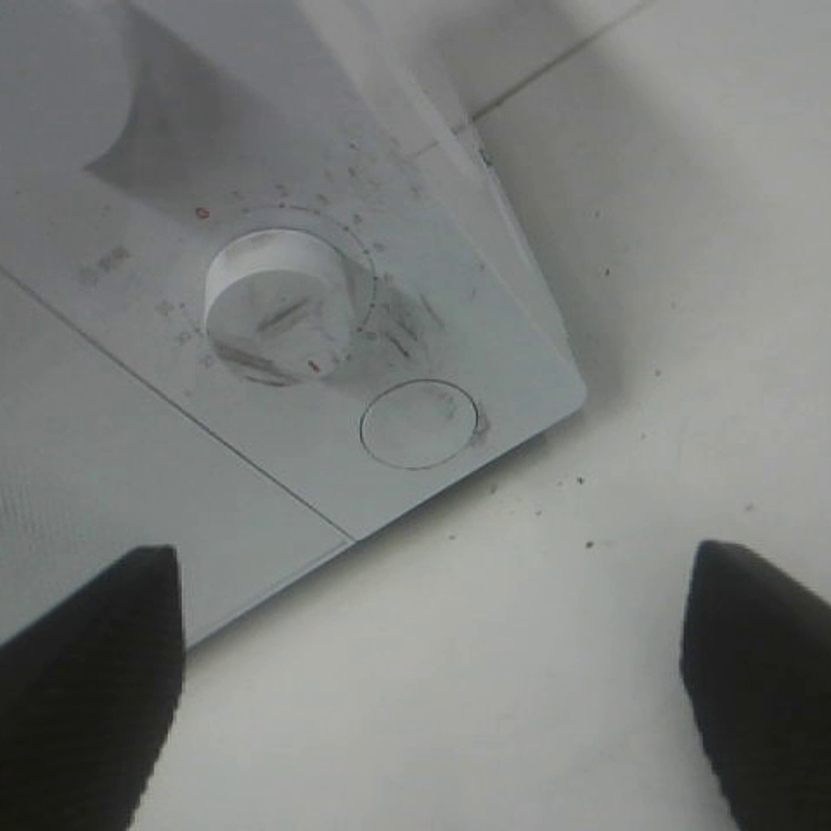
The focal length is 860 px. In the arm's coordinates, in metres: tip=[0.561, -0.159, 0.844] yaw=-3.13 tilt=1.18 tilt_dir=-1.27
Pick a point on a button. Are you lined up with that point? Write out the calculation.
Button: pixel (421, 425)
Where the gripper would land if it went straight down: (715, 806)
Gap right in the picture ≈ -0.051 m
Gap up in the picture ≈ 0.106 m
Picture right, in the arm's axes = (cos(yaw), sin(yaw)) = (cos(-3.13), sin(-3.13)) = (-1.000, -0.012)
Picture up, in the arm's axes = (-sin(yaw), cos(yaw)) = (0.012, -1.000)
Move = gap right × picture right + gap up × picture up = -0.051 × (-1.000, -0.012) + 0.106 × (0.012, -1.000) = (0.052, -0.105) m
Target = tip + move = (0.561, -0.159) + (0.052, -0.105) = (0.613, -0.264) m
Length of the move = √(0.052² + (-0.105)²) = 0.117 m
Lined up (within 0.02 m)? 0.117 ≥ 0.02, so no
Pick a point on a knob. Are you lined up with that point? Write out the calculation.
Knob: pixel (279, 307)
Where the gripper would land if it went straight down: (715, 806)
Gap right in the picture ≈ -0.046 m
Gap up in the picture ≈ 0.094 m
Picture right, in the arm's axes = (cos(yaw), sin(yaw)) = (cos(-3.13), sin(-3.13)) = (-1.000, -0.012)
Picture up, in the arm's axes = (-sin(yaw), cos(yaw)) = (0.012, -1.000)
Move = gap right × picture right + gap up × picture up = -0.046 × (-1.000, -0.012) + 0.094 × (0.012, -1.000) = (0.047, -0.093) m
Target = tip + move = (0.561, -0.159) + (0.047, -0.093) = (0.608, -0.252) m
Length of the move = √(0.047² + (-0.093)²) = 0.104 m
Lined up (within 0.02 m)? 0.104 ≥ 0.02, so no
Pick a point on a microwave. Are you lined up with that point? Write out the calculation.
Microwave: pixel (33, 468)
Where the gripper would land if it went straight down: (715, 806)
Gap right in the picture ≈ -0.142 m
Gap up in the picture ≈ 0.092 m
Picture right, in the arm's axes = (cos(yaw), sin(yaw)) = (cos(-3.13), sin(-3.13)) = (-1.000, -0.012)
Picture up, in the arm's axes = (-sin(yaw), cos(yaw)) = (0.012, -1.000)
Move = gap right × picture right + gap up × picture up = -0.142 × (-1.000, -0.012) + 0.092 × (0.012, -1.000) = (0.143, -0.090) m
Target = tip + move = (0.561, -0.159) + (0.143, -0.090) = (0.704, -0.249) m
Length of the move = √(0.143² + (-0.090)²) = 0.169 m
Lined up (within 0.02 m)? 0.169 ≥ 0.02, so no
